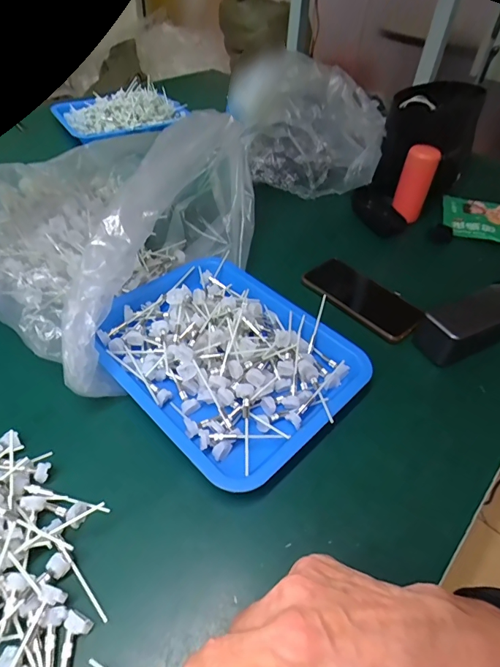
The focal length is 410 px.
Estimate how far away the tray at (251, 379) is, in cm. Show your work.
Endpoints: (128, 292), (293, 457)
Actual size ≈ 26.2 cm
Size in the image = √((293 - 128)² + (457 - 292)²) = 233 px
Depth = focal length · actual size / size in the image = 410 · 26.2 / 233 = 46.1 cm
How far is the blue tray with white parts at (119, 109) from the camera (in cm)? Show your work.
Endpoints: (51, 107), (187, 113)
Actual size ≈ 31.2 cm
Size in the image = √((187 - 51)² + (113 - 107)²) = 136 px
Depth = focal length · actual size / size in the image = 410 · 31.2 / 136 = 94.1 cm
